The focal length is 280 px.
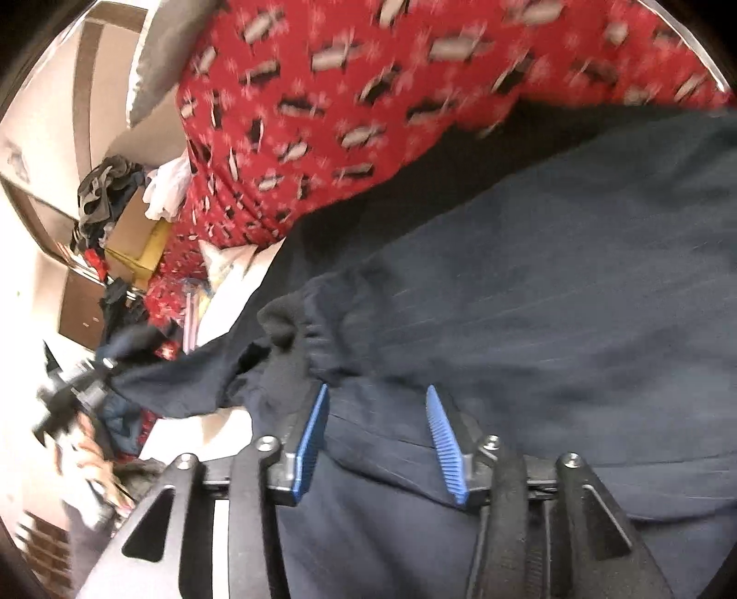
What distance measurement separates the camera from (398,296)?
16.2 cm

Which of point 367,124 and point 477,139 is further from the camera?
point 367,124

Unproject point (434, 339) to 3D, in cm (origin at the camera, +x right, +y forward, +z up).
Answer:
(3.0, 14.0, -1.4)

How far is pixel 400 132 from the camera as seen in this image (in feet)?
0.777

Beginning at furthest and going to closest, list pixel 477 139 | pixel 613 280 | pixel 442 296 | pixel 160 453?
pixel 160 453 > pixel 477 139 > pixel 442 296 > pixel 613 280

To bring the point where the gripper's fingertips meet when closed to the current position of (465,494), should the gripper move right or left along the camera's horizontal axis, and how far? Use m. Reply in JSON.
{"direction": "right", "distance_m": 0.023}

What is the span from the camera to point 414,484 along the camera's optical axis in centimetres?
10.7

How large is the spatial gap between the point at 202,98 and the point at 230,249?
32.9 cm

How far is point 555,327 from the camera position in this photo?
9.6cm

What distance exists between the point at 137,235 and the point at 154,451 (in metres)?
0.626

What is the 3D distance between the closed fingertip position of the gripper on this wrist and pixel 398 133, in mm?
237

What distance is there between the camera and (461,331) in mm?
130

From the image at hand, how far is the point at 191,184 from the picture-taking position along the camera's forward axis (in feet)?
1.242

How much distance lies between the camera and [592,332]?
0.275 ft

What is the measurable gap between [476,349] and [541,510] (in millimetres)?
76

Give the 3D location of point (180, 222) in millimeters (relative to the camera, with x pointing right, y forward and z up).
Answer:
(-422, 494, 193)

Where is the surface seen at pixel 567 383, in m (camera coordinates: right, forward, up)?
(0.072, 0.086, -0.027)

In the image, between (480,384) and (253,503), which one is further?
(480,384)

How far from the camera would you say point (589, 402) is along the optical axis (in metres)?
0.078

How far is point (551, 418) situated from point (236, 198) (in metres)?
0.441

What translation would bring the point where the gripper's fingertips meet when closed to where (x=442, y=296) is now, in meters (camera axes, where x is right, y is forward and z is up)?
(0.034, 0.013, 0.044)

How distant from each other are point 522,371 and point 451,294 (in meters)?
0.054

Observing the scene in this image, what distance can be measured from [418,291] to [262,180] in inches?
11.46

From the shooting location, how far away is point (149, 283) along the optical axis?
0.662 m

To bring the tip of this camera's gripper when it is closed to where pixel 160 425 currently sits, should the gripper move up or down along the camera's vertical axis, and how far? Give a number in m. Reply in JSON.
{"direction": "down", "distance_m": 0.294}

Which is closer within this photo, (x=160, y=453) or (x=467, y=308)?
(x=467, y=308)

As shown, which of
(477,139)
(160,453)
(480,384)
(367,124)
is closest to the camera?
(480,384)
